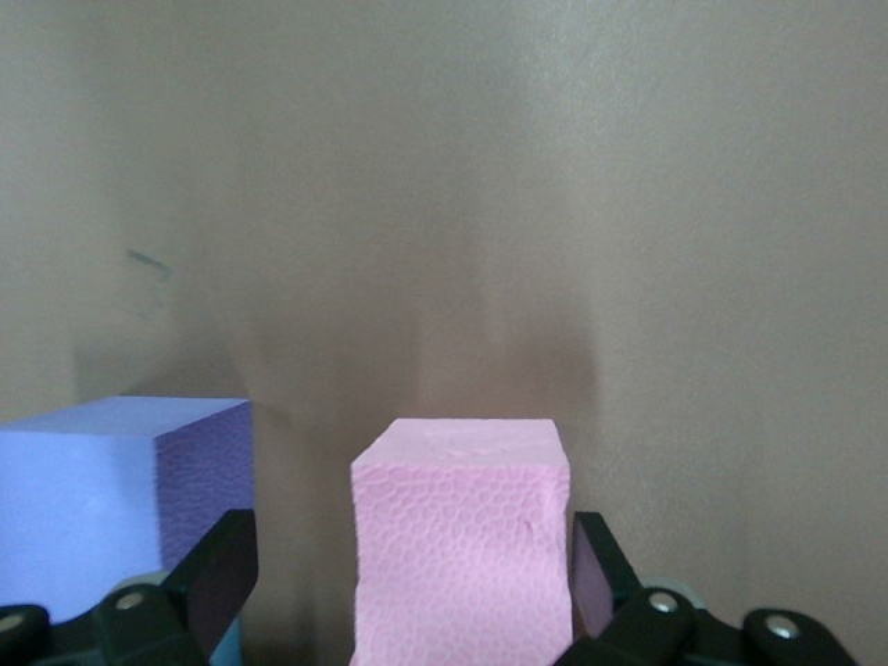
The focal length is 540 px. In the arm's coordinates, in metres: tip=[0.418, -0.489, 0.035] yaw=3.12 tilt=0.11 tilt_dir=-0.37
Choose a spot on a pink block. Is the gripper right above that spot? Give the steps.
Pink block: pixel (461, 543)
Where the gripper would land: (414, 542)
Offset right in the picture ≈ 0.016 m
Offset up in the picture ≈ 0.009 m
Picture right, in the arm's axes = (cos(yaw), sin(yaw)) = (cos(3.12), sin(3.12)) = (-1.000, 0.022)
Picture up, in the arm's axes = (-sin(yaw), cos(yaw)) = (-0.022, -1.000)
Move = offset right * picture right + offset up * picture up = 0.016 * (-1.000, 0.022) + 0.009 * (-0.022, -1.000) = (-0.016, -0.009) m
Target = tip + move = (0.418, -0.489) + (-0.016, -0.009) = (0.402, -0.498) m
Distance to move = sqrt((-0.016)^2 + (-0.009)^2) = 0.018 m
Lined up (within 0.02 m)? 0.018 < 0.02, so yes
